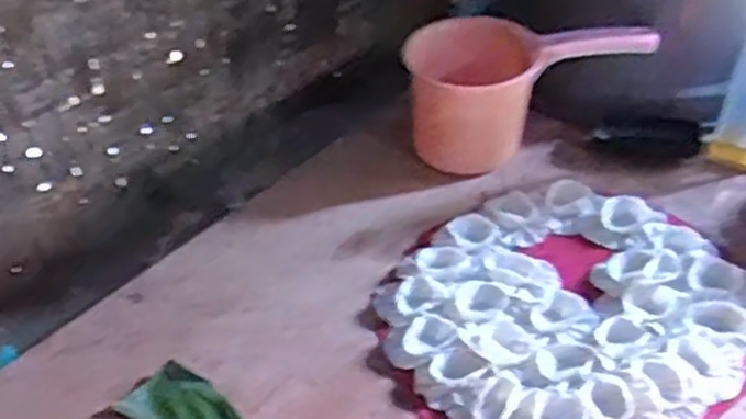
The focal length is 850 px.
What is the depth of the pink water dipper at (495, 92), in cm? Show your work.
Opposite edges: (404, 67), (659, 37)
True size ≈ 27.9 cm
Size in the image = √((659 - 404)² + (67 - 37)²) = 257 px
Depth = focal length · true size / size in the image = 850 · 27.9 / 257 = 92.3 cm
